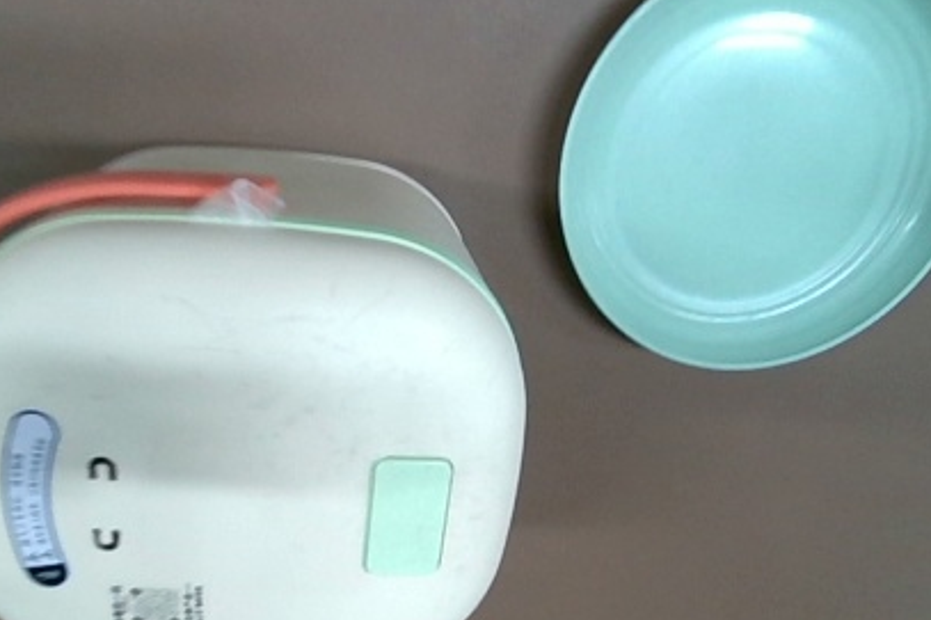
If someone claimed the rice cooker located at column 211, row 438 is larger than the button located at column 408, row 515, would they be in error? No
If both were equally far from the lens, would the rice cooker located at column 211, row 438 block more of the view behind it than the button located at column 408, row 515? Yes
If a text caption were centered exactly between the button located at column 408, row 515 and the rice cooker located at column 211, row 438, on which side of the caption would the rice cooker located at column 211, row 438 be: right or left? Left
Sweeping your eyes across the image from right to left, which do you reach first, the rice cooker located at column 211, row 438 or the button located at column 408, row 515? The button
